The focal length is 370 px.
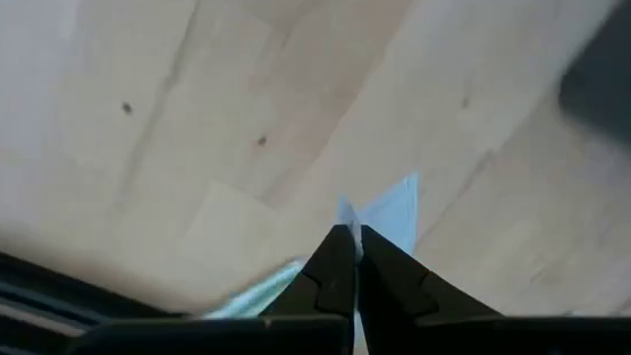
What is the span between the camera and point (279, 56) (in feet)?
0.615

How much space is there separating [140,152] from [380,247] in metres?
0.167

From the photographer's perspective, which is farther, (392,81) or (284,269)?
(284,269)

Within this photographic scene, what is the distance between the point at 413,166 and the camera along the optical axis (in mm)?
220

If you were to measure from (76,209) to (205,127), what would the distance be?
97 millimetres

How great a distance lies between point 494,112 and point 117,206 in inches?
8.98

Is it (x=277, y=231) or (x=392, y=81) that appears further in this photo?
(x=277, y=231)

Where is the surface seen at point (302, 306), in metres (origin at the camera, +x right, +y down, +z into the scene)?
(-0.002, 0.021, 0.061)

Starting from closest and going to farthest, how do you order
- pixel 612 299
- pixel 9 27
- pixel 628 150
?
1. pixel 9 27
2. pixel 628 150
3. pixel 612 299

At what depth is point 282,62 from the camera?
18.9 cm

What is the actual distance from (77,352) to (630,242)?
332mm

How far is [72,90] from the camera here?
0.188 meters

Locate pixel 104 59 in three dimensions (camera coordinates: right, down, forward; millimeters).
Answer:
(-106, -59, 183)

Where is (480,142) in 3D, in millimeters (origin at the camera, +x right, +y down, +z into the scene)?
(97, -21, 216)

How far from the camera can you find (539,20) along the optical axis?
18.7 centimetres

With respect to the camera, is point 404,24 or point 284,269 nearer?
point 404,24

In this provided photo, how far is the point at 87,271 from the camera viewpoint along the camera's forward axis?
239 millimetres

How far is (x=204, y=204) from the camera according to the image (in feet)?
0.731

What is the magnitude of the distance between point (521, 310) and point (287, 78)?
0.811ft

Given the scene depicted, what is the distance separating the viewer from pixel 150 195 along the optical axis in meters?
0.218

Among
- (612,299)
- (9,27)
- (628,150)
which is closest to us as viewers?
(9,27)

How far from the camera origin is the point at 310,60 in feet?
0.622

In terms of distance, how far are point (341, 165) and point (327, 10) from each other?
0.084 metres
